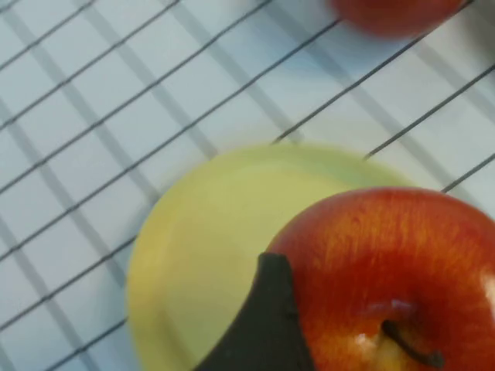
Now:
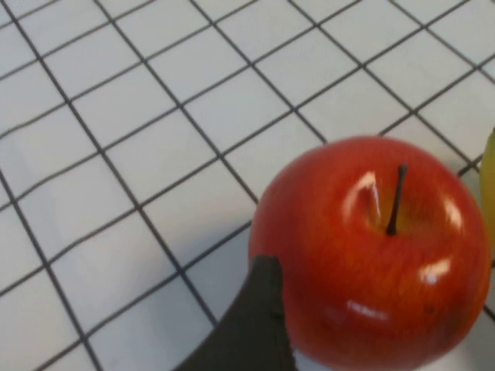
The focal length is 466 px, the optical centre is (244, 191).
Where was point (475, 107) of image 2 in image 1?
out of view
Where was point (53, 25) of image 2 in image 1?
out of view
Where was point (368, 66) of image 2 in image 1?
out of view
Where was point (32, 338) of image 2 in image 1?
[189, 40]
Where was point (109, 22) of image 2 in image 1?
out of view
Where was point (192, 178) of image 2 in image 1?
out of view
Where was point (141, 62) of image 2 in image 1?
out of view
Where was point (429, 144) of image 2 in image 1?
out of view
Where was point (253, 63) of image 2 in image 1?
out of view
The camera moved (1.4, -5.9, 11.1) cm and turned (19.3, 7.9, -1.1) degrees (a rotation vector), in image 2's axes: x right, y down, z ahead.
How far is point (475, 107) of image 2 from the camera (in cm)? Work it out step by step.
Match in image 1: out of view, so can't triangulate
Depth by eye ≈ 25.1 cm
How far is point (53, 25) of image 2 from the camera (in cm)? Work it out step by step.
Match in image 1: out of view, so can't triangulate
Depth by eye ≈ 30.6 cm
